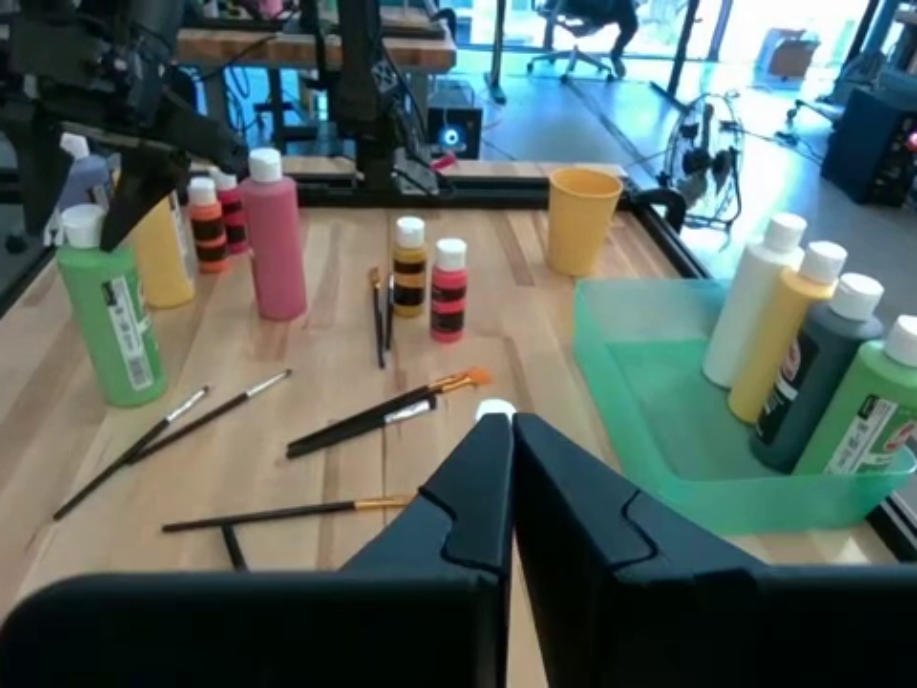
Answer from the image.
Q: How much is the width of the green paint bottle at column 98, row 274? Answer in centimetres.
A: ~4.8 centimeters
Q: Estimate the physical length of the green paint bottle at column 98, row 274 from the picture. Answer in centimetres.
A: ~16.3 centimeters
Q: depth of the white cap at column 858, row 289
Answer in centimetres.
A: ~41.3 centimeters
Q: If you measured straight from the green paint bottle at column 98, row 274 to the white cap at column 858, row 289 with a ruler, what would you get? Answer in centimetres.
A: ~52.4 centimeters
